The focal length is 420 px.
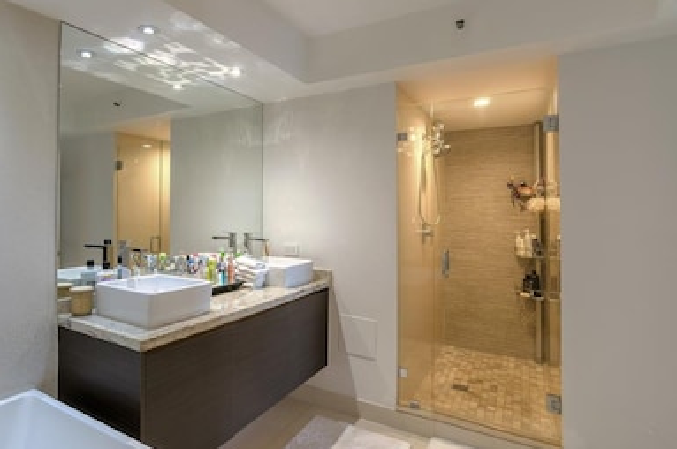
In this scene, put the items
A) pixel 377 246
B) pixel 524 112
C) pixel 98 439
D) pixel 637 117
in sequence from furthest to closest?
pixel 524 112 → pixel 377 246 → pixel 637 117 → pixel 98 439

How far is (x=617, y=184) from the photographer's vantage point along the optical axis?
2469mm

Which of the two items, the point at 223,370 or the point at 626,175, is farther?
the point at 626,175

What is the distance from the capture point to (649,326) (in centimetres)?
246

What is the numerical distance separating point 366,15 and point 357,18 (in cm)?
6

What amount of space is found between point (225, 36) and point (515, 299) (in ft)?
10.3

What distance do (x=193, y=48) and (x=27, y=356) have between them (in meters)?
1.70

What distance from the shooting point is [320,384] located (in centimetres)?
315

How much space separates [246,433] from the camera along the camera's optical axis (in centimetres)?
269

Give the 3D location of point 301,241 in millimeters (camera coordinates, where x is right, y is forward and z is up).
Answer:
(-324, 3140, -118)

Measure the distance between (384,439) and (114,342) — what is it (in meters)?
1.88

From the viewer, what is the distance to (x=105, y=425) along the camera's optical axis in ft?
5.00

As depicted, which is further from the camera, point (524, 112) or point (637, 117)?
point (524, 112)

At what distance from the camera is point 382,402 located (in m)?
2.99

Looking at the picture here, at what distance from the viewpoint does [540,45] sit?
2.35m

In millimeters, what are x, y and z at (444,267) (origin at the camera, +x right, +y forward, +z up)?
(864, 4028, -369)

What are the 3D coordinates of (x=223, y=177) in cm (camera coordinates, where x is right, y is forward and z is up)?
(-89, 300, 36)

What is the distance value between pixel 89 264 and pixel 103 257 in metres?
0.10

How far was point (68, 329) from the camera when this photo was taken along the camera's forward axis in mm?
1702

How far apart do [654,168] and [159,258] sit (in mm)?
2666

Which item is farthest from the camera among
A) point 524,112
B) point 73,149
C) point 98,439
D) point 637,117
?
point 524,112

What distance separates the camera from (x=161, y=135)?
8.26ft

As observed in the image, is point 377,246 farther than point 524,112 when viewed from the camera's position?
No
